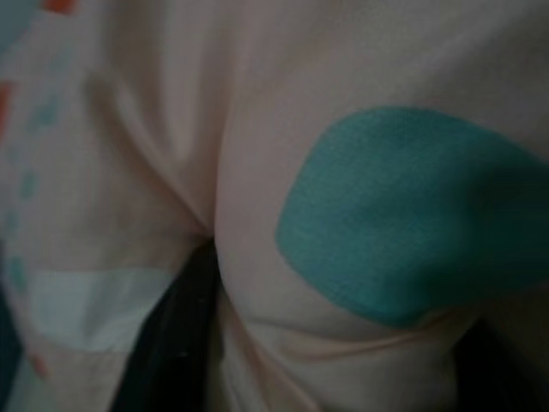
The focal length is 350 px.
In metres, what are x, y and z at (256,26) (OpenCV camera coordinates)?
(-0.004, -0.035, 0.070)

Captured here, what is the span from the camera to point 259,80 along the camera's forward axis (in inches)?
2.69

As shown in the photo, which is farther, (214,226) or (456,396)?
(214,226)

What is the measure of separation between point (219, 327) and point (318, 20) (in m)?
0.068

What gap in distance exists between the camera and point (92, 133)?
8.8 centimetres

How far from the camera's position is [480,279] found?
60 mm

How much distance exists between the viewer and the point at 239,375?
7.7cm

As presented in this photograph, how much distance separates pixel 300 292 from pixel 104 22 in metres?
0.081

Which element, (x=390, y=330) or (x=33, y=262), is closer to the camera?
(x=390, y=330)

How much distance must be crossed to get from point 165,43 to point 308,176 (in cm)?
5.5

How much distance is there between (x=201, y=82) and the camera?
83mm

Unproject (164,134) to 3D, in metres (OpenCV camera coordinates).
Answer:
(-0.028, -0.017, 0.087)

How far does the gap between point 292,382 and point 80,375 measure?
0.064 meters

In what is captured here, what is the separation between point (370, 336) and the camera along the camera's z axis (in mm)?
62

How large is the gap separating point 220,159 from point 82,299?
5.4 centimetres

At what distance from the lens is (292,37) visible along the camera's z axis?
6.3 cm

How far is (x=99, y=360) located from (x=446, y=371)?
8.5 centimetres

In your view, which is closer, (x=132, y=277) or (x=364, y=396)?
(x=364, y=396)

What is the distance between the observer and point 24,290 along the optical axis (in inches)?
4.06

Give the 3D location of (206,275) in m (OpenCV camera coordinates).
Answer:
(-0.017, 0.018, 0.085)

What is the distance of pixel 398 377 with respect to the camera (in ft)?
0.199
